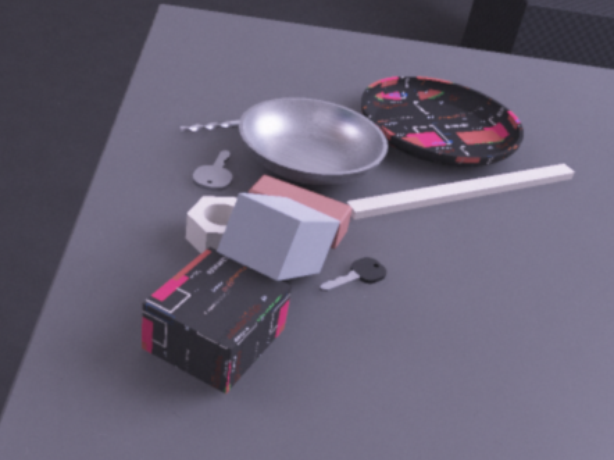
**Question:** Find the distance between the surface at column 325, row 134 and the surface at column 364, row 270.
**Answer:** 167 millimeters

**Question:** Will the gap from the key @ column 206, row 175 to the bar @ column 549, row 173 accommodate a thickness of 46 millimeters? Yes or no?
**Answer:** Yes

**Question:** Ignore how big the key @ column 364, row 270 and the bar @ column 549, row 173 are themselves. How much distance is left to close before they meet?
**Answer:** 47 millimeters

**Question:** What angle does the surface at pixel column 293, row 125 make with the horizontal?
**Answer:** 37°

